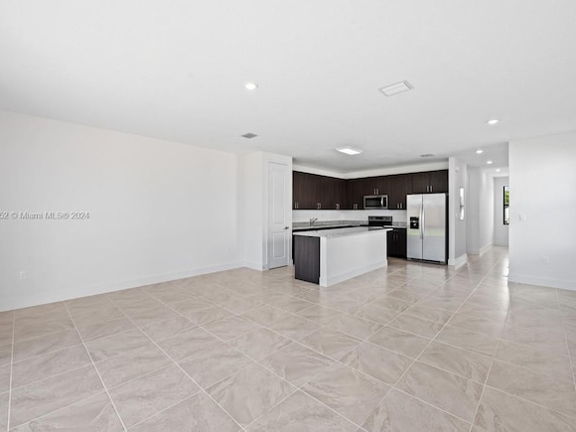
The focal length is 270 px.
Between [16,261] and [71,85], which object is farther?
[16,261]

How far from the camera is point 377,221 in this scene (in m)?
8.82

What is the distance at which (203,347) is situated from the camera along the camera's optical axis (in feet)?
8.84

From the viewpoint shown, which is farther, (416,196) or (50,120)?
(416,196)

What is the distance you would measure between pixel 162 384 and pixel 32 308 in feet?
10.2

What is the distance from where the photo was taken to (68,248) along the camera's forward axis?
4163 mm

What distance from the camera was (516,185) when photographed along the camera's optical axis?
5211 mm

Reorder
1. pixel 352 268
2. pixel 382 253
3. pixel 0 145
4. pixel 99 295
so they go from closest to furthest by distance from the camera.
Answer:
pixel 0 145
pixel 99 295
pixel 352 268
pixel 382 253

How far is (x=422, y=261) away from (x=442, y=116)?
14.7 ft

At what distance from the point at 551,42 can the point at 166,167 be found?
17.7 feet

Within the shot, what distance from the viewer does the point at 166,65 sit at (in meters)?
2.52

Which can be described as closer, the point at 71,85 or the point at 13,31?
the point at 13,31

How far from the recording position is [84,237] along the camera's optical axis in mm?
4315

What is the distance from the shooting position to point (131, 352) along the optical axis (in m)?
2.60

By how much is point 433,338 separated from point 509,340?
768mm

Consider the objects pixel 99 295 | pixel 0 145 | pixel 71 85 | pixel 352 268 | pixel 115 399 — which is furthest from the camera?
pixel 352 268

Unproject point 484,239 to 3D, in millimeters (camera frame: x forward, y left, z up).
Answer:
(9274, -6539, -795)

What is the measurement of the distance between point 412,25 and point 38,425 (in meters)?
3.69

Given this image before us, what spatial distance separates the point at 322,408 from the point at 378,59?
2.82m

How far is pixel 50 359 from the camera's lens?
247cm

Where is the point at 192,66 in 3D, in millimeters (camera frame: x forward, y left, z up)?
(2533, 896, 1400)

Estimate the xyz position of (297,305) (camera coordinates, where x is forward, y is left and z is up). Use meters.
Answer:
(3.90, -0.13, -1.27)

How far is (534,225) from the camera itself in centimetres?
508
